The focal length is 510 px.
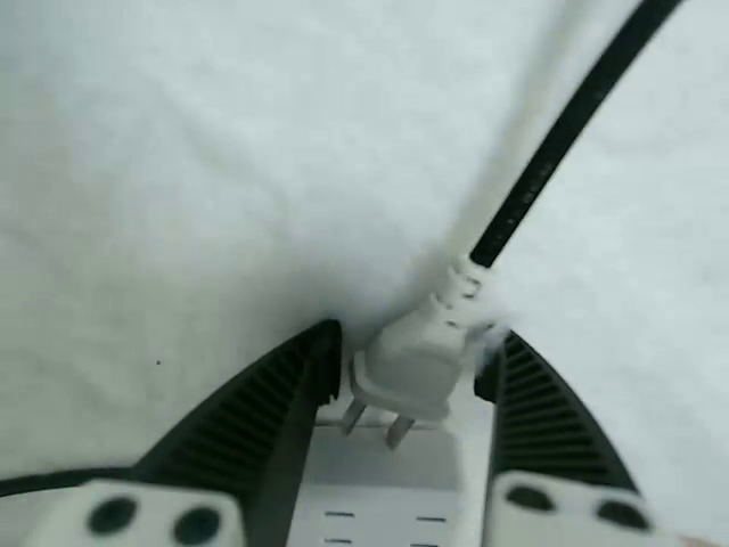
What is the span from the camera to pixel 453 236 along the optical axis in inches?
3.96

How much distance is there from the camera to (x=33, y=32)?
7.9 centimetres

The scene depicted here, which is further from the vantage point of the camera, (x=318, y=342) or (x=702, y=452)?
(x=702, y=452)

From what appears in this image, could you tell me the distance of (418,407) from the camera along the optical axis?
111 mm

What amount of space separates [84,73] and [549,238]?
87 mm

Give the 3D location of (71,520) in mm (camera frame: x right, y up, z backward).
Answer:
(-42, -34, -71)

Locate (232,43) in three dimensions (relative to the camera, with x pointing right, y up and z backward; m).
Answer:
(-0.022, 0.036, -0.081)

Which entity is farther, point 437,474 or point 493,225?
point 437,474

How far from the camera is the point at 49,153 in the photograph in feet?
0.29

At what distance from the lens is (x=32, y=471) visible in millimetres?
139

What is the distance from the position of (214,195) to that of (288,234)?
1.5 cm

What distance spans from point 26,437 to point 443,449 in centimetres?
10.6

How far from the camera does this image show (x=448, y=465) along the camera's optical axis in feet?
0.40

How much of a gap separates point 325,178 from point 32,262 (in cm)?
6.1

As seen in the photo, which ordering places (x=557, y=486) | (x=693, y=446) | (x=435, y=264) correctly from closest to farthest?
(x=557, y=486)
(x=435, y=264)
(x=693, y=446)

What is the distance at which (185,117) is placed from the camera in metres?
0.09

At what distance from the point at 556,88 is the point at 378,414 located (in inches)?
3.24

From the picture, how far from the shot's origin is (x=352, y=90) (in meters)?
0.09

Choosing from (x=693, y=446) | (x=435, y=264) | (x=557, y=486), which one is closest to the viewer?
(x=557, y=486)

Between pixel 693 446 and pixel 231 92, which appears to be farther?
pixel 693 446

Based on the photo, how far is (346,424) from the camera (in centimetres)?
12.5

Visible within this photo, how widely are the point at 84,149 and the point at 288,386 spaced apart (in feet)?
0.19

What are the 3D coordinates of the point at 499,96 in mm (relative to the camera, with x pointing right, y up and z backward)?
(21, 30, -86)
